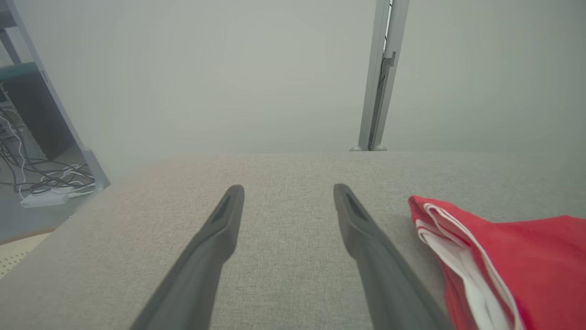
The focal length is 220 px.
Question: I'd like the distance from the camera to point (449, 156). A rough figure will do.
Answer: 38 cm

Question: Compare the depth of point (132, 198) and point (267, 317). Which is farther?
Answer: Point (132, 198)

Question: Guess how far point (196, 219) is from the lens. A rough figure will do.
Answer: 27 cm

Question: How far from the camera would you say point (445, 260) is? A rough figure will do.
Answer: 17 cm

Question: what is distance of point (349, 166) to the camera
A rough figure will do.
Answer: 36 cm

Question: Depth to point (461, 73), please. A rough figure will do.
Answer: 58 cm

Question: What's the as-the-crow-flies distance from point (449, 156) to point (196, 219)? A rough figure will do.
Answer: 41 cm

